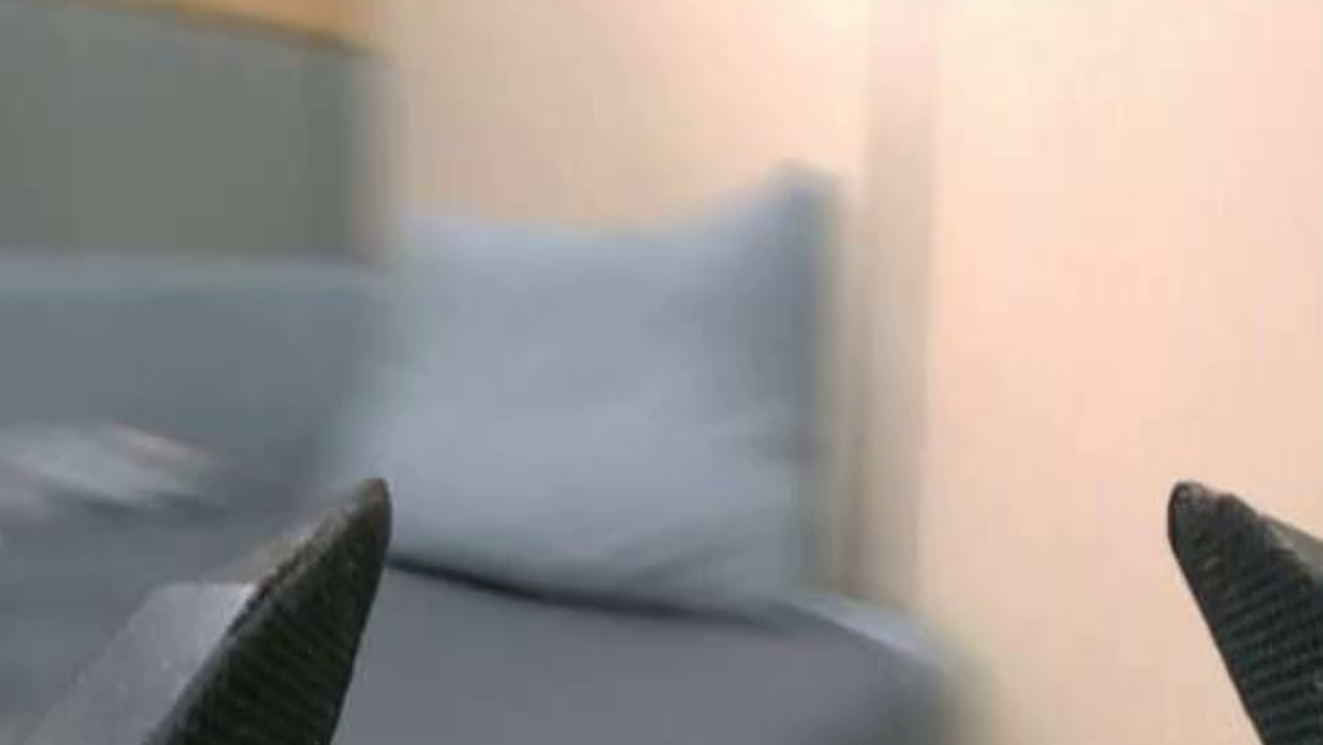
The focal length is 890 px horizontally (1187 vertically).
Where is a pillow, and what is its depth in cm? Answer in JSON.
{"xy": [584, 413], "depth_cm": 102.8}
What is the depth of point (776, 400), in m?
1.038
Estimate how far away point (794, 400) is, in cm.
107.0
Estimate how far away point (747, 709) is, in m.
0.795
